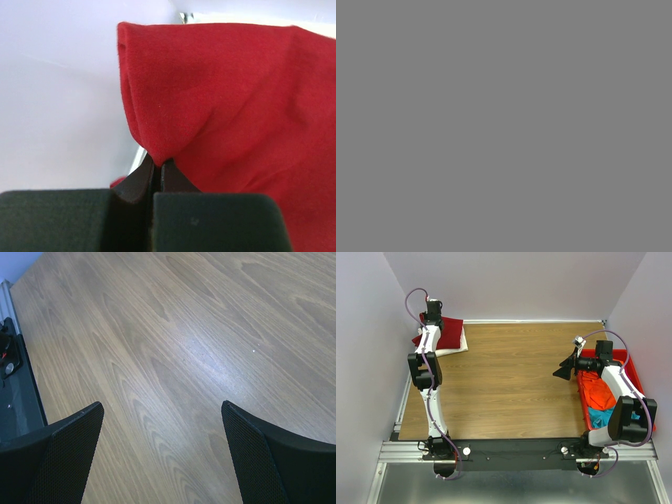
Of the spot at pixel (186, 119) and the spot at pixel (263, 22), the one in front from the camera's view is the spot at pixel (186, 119).
Relative to the camera, the spot at pixel (121, 139) is deeper than the spot at pixel (26, 105) by 5.3 in.
The 3D distance between the spot at pixel (121, 139) and the spot at pixel (7, 174) comes to 6.0 in.
The z-distance from the camera to the spot at pixel (283, 202) is 7.3 in.
The 3D distance between the spot at pixel (38, 43) and the spot at pixel (186, 119) comes to 6.1 in.
The range from the camera to the spot at pixel (7, 174) is 7.7 in.
In this image, the depth of the spot at pixel (38, 43) is roughly 7.0 in.
